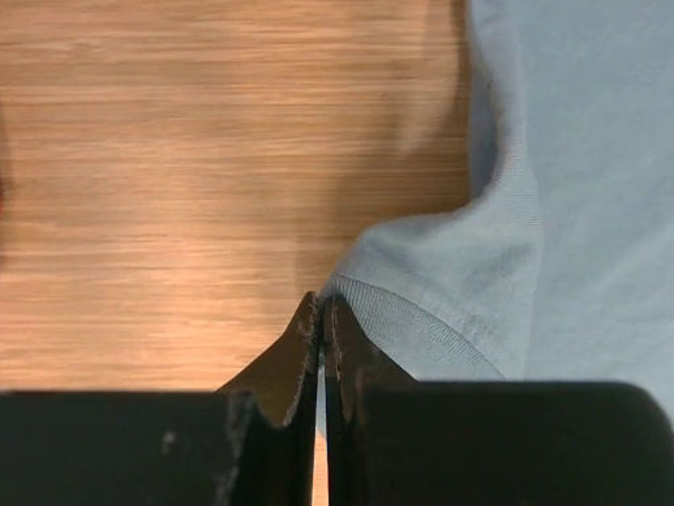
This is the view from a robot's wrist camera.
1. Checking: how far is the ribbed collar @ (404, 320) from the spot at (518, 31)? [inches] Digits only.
3.6
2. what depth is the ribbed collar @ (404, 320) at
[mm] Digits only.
164
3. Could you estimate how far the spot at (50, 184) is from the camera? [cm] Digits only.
16.2
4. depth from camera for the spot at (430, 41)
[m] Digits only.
0.148
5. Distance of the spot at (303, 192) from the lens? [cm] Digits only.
16.5
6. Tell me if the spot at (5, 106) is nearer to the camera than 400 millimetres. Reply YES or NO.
YES
